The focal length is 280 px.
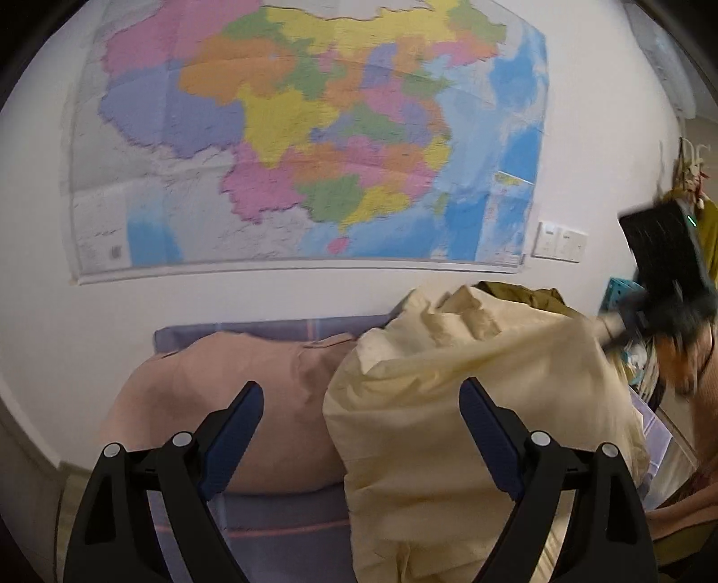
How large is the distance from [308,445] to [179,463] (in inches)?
9.68

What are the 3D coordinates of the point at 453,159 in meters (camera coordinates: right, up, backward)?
(0.155, 0.252, -0.400)

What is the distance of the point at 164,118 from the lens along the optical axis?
0.241 meters

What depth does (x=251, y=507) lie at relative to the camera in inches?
8.96

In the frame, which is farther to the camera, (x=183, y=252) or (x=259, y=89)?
(x=183, y=252)

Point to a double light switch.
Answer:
(560, 241)

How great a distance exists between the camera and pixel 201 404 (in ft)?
0.979

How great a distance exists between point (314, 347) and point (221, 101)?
398 millimetres

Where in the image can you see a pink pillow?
[216,404]

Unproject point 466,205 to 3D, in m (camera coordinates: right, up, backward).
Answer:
(0.192, 0.188, -0.452)

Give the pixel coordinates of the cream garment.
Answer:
(430, 419)

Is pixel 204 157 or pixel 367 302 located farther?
pixel 367 302

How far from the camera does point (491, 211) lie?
471 millimetres

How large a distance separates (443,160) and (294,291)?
0.334 metres

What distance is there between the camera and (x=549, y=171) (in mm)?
455

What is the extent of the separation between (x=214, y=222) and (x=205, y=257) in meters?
0.059

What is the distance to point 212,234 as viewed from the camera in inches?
14.57

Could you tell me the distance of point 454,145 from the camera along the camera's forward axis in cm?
38.4

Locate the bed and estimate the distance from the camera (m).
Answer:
[278, 534], 0.208 m

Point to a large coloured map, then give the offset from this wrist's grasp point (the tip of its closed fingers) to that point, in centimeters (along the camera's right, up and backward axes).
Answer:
[305, 135], offset (-7.6, 27.9, -19.8)

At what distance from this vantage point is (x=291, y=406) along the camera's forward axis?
0.315m
